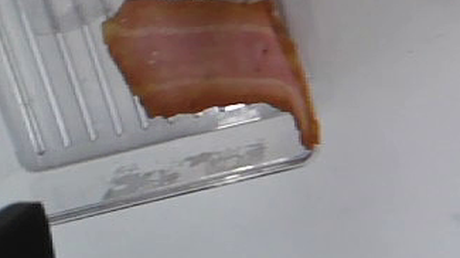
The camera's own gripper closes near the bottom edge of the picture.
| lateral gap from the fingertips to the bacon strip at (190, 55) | Left 2.2 inches |
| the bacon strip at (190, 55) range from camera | 11.1 inches |
